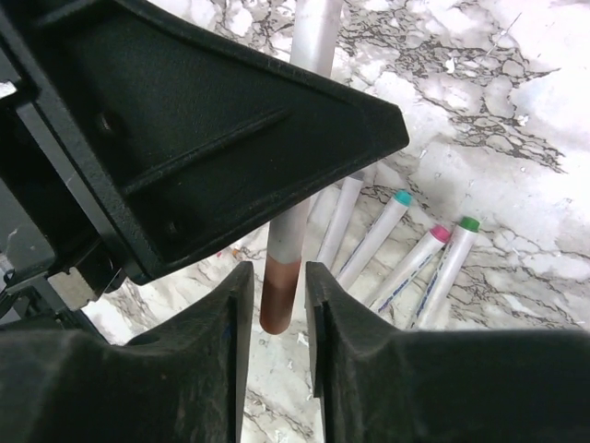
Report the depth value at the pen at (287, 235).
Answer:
Close to 11.7 centimeters.
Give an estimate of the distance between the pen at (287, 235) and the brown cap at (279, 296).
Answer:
That's roughly 2.4 centimeters.
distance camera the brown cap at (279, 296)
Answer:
The depth is 12.7 centimeters.
